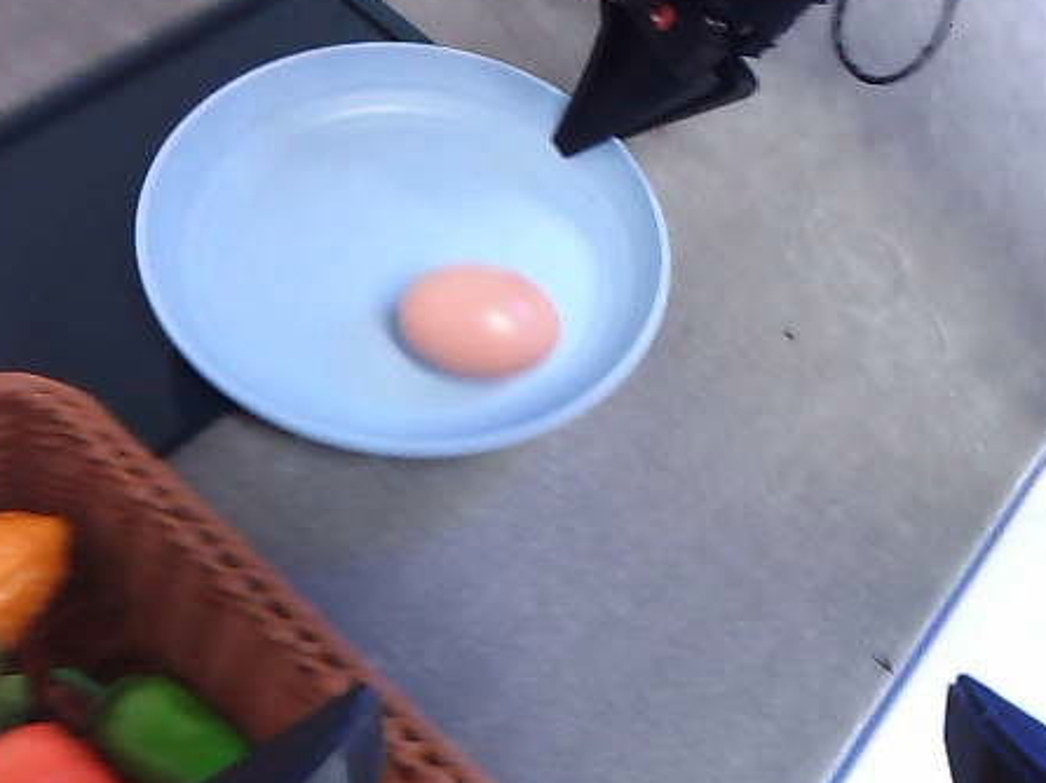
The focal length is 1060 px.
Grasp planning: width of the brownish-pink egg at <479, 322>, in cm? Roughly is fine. Around 7 cm.
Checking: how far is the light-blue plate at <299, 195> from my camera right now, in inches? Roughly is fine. Around 19 in.
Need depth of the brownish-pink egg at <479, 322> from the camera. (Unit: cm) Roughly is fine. Around 44 cm.
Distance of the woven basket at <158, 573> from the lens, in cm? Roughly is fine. Around 35 cm.
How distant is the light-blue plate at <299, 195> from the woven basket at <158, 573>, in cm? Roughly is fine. Around 20 cm.
